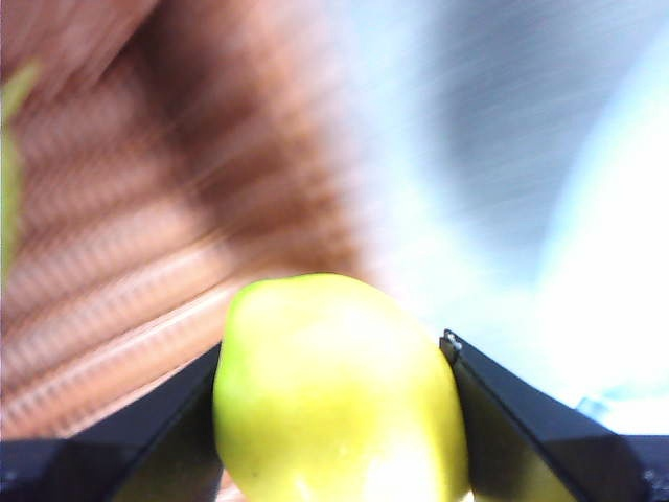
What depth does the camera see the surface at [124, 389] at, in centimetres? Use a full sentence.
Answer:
The camera sees the surface at [124, 389] at a depth of 19.6 centimetres.
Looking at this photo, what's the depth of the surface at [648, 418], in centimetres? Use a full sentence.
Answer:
The z-distance from the camera to the surface at [648, 418] is 32.3 centimetres.
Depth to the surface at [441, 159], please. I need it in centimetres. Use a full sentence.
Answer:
The z-distance from the camera to the surface at [441, 159] is 23.5 centimetres.
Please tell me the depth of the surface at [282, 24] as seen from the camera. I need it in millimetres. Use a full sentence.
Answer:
The distance from the camera to the surface at [282, 24] is 177 millimetres.
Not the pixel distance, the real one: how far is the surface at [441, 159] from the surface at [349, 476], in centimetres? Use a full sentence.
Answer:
Going straight from the surface at [441, 159] to the surface at [349, 476] covers 17.6 centimetres.
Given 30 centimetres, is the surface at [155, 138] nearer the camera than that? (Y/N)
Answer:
Y.
